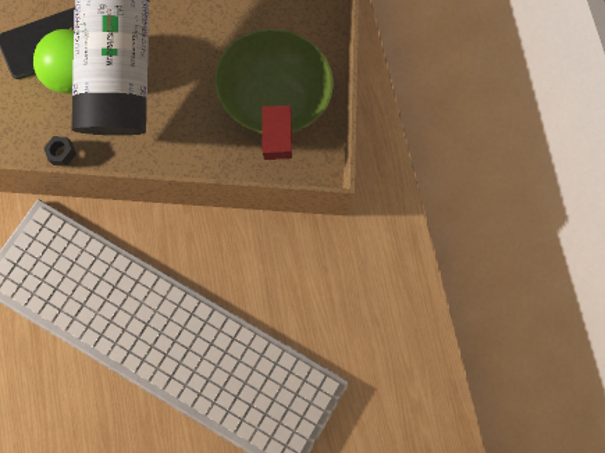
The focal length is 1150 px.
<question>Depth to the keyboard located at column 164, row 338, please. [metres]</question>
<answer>~1.33 m</answer>
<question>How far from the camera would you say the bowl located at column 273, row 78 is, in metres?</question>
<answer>~1.47 m</answer>
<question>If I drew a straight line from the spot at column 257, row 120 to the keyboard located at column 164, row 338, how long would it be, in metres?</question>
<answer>~0.31 m</answer>
